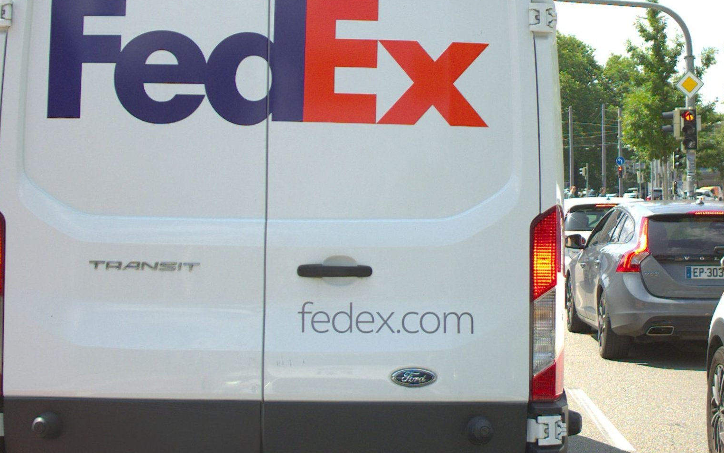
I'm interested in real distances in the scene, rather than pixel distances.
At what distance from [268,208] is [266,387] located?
0.57 m

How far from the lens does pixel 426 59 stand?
5.20 m

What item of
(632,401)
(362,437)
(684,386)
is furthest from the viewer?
(684,386)

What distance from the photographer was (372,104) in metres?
5.23

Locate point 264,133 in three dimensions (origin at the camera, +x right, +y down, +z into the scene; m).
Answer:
(-0.31, -0.30, 5.19)

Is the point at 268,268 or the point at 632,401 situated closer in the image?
the point at 268,268

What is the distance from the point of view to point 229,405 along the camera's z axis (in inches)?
203

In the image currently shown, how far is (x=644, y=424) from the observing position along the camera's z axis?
10940mm

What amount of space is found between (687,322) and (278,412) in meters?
9.45

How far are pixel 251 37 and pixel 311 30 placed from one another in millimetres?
200

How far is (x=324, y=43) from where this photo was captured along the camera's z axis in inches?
206

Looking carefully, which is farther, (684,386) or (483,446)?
(684,386)

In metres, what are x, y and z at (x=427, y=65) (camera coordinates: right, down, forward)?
(0.21, -0.51, 5.21)

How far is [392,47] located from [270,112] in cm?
44

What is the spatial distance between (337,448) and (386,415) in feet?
0.61

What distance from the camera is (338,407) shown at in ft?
16.8

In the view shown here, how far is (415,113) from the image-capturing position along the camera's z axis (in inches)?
205

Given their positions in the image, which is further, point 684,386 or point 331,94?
point 684,386

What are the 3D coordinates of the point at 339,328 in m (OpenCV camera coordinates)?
(-0.07, 0.32, 5.15)

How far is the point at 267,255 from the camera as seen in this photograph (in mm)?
5160

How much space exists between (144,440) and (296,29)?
1384 mm

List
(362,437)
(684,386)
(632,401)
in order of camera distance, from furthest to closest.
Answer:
(684,386) → (632,401) → (362,437)

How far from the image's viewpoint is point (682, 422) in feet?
36.1
